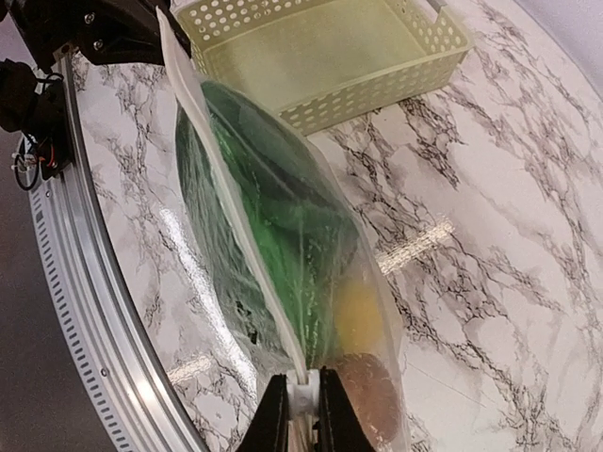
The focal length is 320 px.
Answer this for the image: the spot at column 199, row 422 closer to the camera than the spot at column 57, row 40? No
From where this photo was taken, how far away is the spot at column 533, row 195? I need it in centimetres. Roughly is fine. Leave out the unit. 30
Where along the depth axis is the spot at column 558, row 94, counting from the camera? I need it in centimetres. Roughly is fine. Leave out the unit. 32
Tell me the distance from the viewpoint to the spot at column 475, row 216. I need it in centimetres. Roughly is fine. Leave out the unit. 31
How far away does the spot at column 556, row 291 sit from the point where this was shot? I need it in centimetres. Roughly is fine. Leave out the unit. 28
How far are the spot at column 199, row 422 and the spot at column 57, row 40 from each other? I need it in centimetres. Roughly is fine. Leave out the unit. 38
